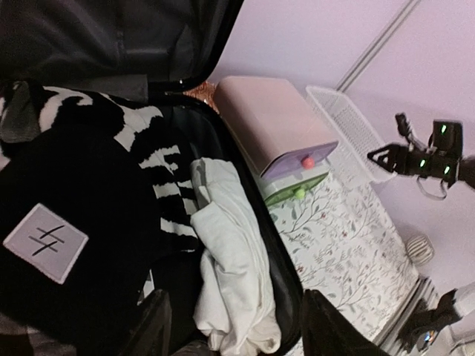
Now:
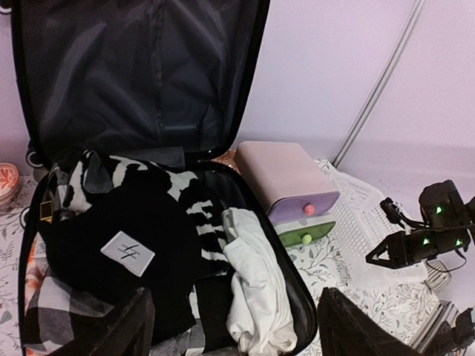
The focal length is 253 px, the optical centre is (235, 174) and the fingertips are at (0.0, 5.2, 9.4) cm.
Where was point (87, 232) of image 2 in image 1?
out of view
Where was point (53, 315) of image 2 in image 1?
out of view
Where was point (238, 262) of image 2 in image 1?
[210, 238]
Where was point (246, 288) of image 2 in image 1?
[220, 273]
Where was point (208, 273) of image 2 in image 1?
[170, 251]
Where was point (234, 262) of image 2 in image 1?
[205, 237]
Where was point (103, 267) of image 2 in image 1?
[6, 272]
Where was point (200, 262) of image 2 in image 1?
[157, 239]
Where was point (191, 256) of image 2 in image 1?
[144, 235]
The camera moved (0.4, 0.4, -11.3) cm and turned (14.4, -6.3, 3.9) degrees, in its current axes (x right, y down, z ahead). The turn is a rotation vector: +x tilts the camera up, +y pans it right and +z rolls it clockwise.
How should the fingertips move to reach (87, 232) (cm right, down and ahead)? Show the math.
Match in image 1: out of view, so can't triangulate
Depth by eye ≈ 23.8 cm
Right of the camera ≈ -16.0 cm
Down from the camera ≈ 6.3 cm
From the fingertips = (right, down, depth) - fingertips = (-16.0, 6.3, 23.8) - (0.0, 5.2, 9.4) = (-16.0, 1.1, 14.4) cm
Would closing now pinch that exact spot? no
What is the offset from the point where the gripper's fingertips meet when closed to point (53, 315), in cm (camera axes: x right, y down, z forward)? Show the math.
Match in image 1: out of view, so can't triangulate
Depth by eye ≈ 18.5 cm
Right of the camera ≈ -18.6 cm
Down from the camera ≈ 14.5 cm
From the fingertips = (right, down, depth) - fingertips = (-18.6, 14.5, 18.5) - (0.0, 5.2, 9.4) = (-18.6, 9.3, 9.1) cm
Would closing now pinch that exact spot? no
